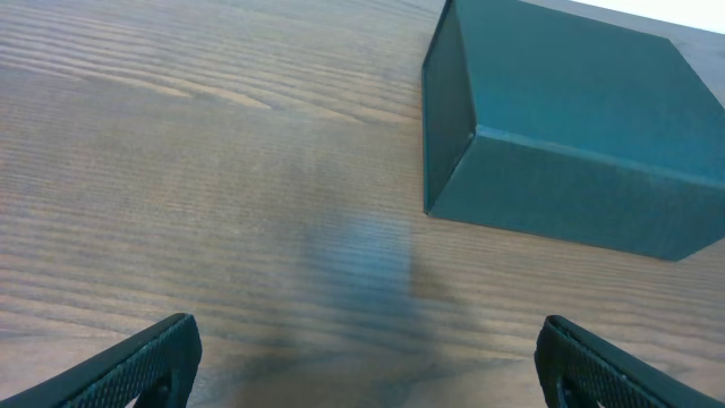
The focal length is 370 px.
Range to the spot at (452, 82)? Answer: 9.8 inches
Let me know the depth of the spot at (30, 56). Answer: 10.7 inches
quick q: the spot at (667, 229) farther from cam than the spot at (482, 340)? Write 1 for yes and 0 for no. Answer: 1
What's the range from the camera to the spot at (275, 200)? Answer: 9.5 inches
